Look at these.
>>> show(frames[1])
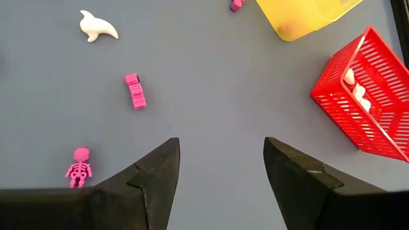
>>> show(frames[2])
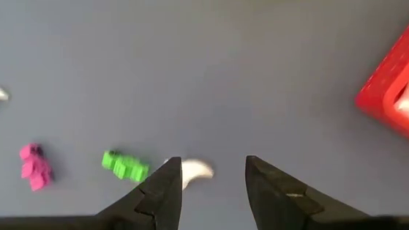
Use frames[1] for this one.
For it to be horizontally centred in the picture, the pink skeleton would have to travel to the right.
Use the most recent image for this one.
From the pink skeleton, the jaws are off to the right as seen in the photo.
